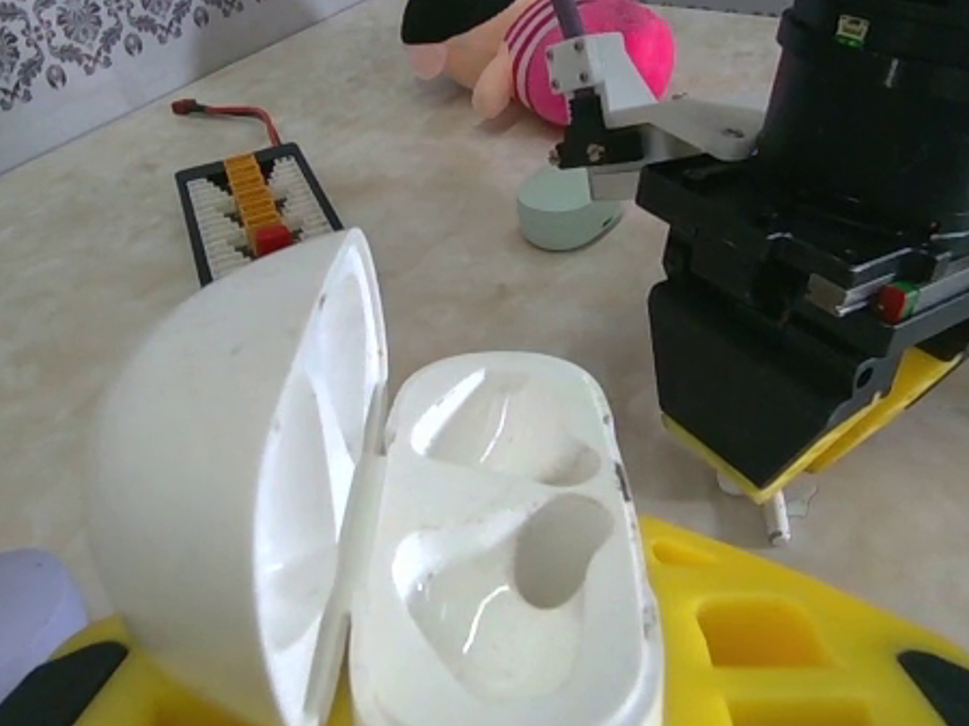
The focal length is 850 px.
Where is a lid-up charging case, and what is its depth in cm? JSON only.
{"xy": [281, 520], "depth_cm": 5.7}
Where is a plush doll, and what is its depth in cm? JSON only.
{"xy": [481, 26], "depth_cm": 50.1}
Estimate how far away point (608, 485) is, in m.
0.069
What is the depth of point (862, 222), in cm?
18.9
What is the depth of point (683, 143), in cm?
23.7
